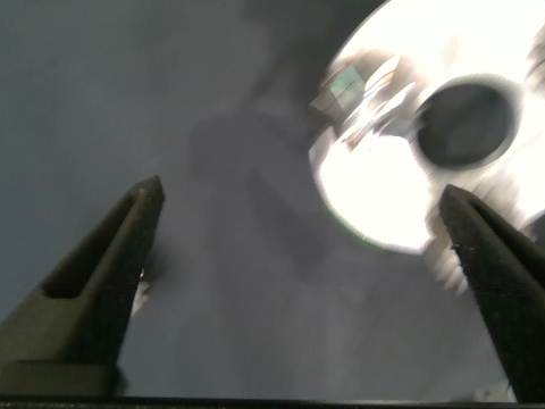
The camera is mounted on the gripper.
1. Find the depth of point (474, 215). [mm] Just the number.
106
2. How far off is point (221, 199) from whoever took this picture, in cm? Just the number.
20.5
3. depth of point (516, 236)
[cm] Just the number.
9.5
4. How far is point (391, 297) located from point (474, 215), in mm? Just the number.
148
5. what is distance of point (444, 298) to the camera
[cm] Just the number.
24.0
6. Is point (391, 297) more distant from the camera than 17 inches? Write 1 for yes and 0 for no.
0
